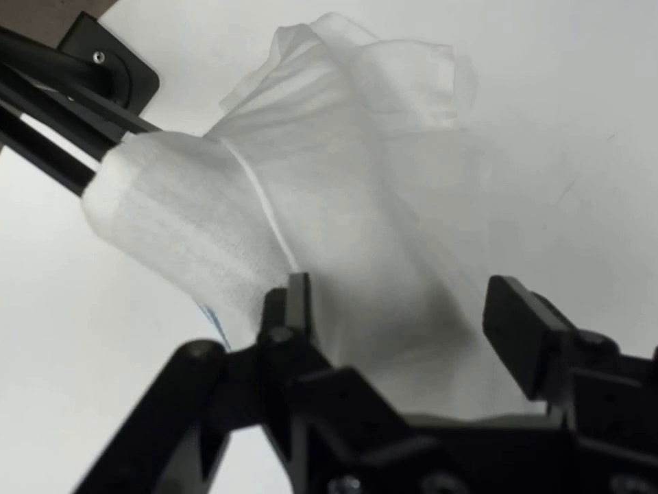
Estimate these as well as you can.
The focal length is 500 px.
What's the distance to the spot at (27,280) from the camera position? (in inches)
It's 17.7 in away.
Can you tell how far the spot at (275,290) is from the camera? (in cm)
15.9 cm or so.
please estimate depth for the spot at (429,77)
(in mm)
383 mm.
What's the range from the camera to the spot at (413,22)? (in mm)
391 mm.
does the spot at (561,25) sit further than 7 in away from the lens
yep
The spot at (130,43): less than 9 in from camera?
nope
